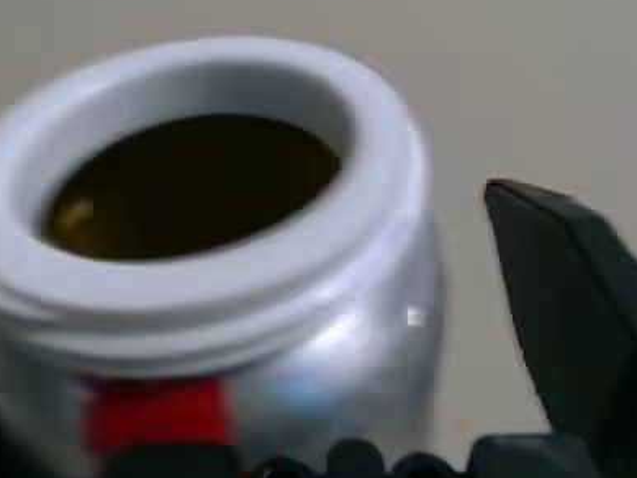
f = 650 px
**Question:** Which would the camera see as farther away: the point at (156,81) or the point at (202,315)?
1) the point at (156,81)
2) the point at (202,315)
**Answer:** 1) the point at (156,81)

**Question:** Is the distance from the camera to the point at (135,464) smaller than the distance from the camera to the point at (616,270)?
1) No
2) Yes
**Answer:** 2) Yes

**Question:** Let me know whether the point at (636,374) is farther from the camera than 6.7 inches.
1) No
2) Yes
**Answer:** 1) No

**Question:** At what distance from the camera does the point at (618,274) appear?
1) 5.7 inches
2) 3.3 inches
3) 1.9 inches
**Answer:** 2) 3.3 inches

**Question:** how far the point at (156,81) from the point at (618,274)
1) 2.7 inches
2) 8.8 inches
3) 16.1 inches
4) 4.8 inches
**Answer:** 1) 2.7 inches

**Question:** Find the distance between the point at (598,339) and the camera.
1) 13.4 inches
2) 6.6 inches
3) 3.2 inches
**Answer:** 3) 3.2 inches

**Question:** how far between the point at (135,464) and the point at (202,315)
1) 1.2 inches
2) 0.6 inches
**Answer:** 2) 0.6 inches

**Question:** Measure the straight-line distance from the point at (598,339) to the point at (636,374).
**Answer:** 0.3 inches

